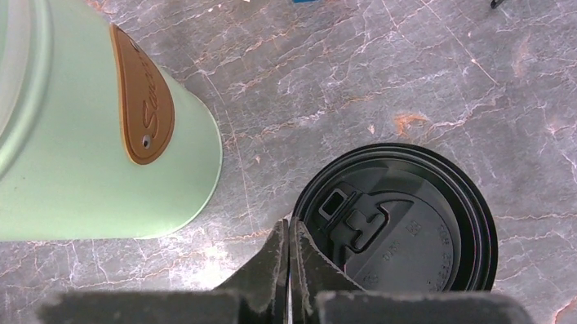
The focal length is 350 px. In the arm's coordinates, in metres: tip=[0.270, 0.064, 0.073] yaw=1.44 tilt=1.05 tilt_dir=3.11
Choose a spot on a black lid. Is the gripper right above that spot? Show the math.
Black lid: at (392, 211)
Spot straight below the gripper: (309, 232)
Gap right in the image ≈ 0.046 m
Gap up in the image ≈ 0.008 m
Image right, in the arm's axes = (cos(yaw), sin(yaw)) = (cos(1.44), sin(1.44)) = (0.130, 0.991)
Image up, in the arm's axes = (-sin(yaw), cos(yaw)) = (-0.991, 0.130)
Move = gap right × image right + gap up × image up = 0.046 × (0.130, 0.991) + 0.008 × (-0.991, 0.130) = (-0.002, 0.047) m
New position = tip + move = (0.270, 0.064) + (-0.002, 0.047) = (0.268, 0.111) m
Length of the move = √((-0.002)² + 0.047²) = 0.047 m
Lined up (within 0.02 m)? 0.047 ≥ 0.02, so no
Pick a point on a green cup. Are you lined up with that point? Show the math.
Green cup: at (56, 126)
Spot straight below the gripper: (309, 232)
Gap right in the image ≈ -0.058 m
Gap up in the image ≈ 0.028 m
Image right, in the arm's axes = (cos(yaw), sin(yaw)) = (cos(1.44), sin(1.44)) = (0.130, 0.991)
Image up, in the arm's axes = (-sin(yaw), cos(yaw)) = (-0.991, 0.130)
Move = gap right × image right + gap up × image up = -0.058 × (0.130, 0.991) + 0.028 × (-0.991, 0.130) = (-0.035, -0.054) m
New position = tip + move = (0.270, 0.064) + (-0.035, -0.054) = (0.235, 0.010) m
Length of the move = √((-0.035)² + (-0.054)²) = 0.064 m
Lined up (within 0.02 m)? 0.064 ≥ 0.02, so no
